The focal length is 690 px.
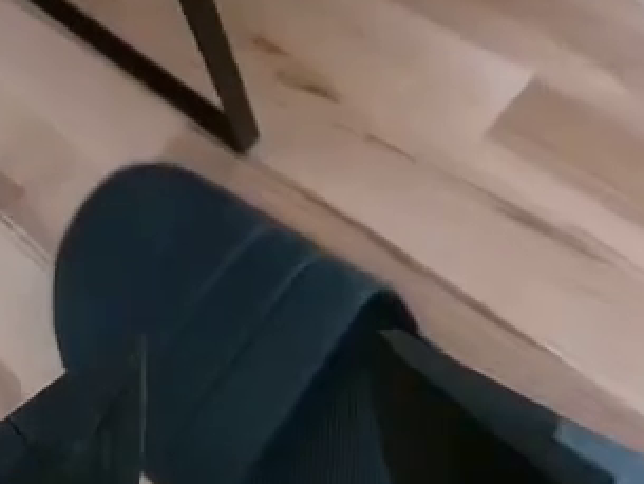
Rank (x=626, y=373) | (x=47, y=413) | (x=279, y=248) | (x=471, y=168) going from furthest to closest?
(x=471, y=168)
(x=626, y=373)
(x=279, y=248)
(x=47, y=413)

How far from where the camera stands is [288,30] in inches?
12.01

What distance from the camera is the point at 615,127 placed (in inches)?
10.85

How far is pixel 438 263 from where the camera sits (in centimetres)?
26.3

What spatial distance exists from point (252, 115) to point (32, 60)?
127 millimetres

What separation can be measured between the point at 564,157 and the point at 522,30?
5.9 cm

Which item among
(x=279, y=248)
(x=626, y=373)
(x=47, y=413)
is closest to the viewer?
(x=47, y=413)

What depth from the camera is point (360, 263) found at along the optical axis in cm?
26.6

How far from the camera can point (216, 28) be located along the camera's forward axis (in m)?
0.217

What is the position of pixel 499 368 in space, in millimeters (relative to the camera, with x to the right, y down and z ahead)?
(59, 43, 248)

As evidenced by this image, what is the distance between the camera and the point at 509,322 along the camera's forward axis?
25.4cm

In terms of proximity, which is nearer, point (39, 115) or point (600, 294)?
point (600, 294)

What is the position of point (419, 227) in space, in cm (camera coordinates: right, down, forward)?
(3.5, -0.6, 26.8)

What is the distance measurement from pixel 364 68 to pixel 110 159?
0.115 m

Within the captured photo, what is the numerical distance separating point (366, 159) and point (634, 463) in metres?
0.217

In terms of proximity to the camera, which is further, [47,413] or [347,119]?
[347,119]

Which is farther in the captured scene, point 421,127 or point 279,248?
point 421,127

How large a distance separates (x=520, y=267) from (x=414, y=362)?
17.5 cm

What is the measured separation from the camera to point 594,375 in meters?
0.245

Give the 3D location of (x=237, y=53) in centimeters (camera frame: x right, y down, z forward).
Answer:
(-3.8, -8.4, 30.4)

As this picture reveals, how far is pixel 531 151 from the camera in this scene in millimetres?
275

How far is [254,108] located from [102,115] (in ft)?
0.230

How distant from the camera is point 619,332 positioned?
0.249m
